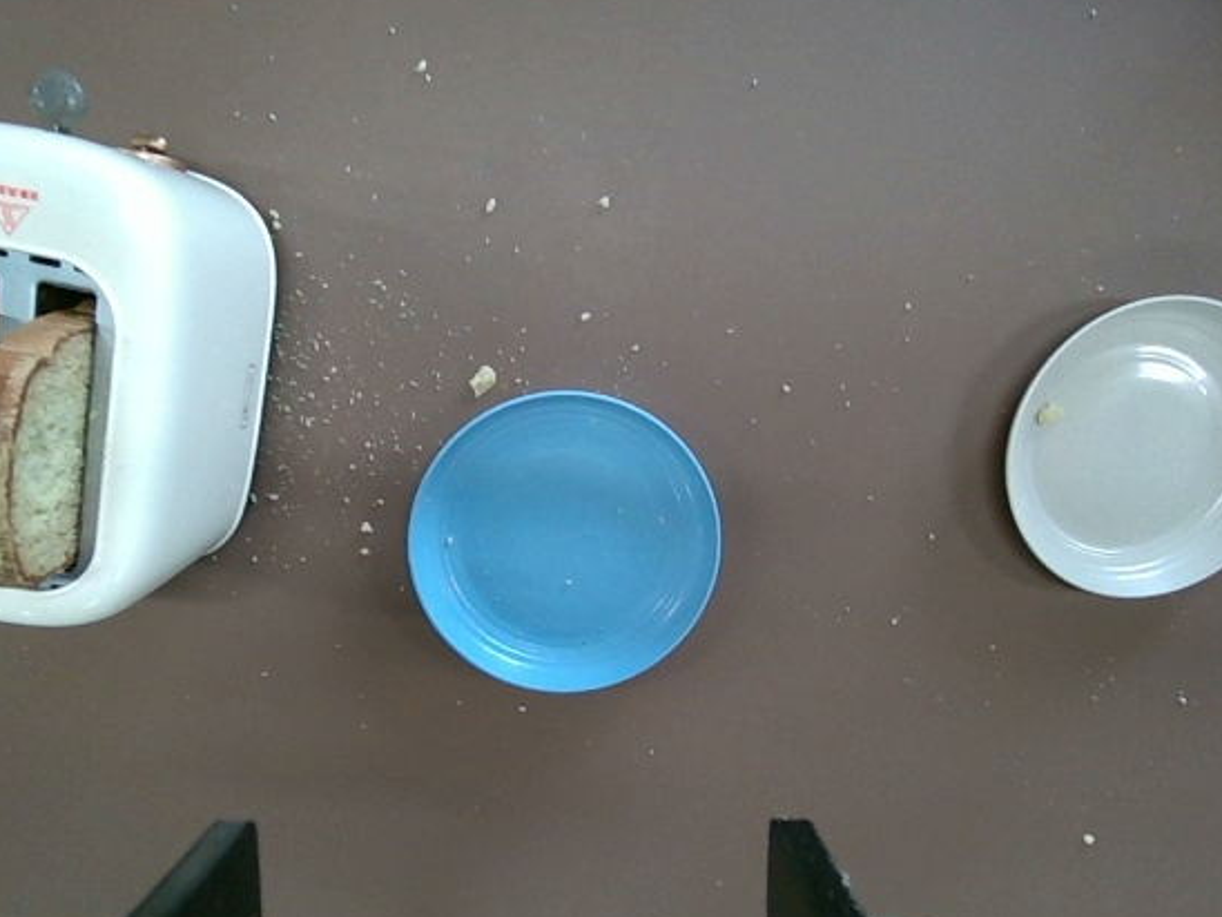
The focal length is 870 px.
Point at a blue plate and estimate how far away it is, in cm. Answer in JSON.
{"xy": [565, 538], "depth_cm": 57.0}
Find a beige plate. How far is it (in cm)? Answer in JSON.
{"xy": [1147, 447], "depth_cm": 57.3}
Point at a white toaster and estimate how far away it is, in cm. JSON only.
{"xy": [166, 302], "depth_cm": 37.8}
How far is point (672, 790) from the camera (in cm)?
62.4
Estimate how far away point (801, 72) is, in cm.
51.6
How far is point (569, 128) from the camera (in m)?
0.52
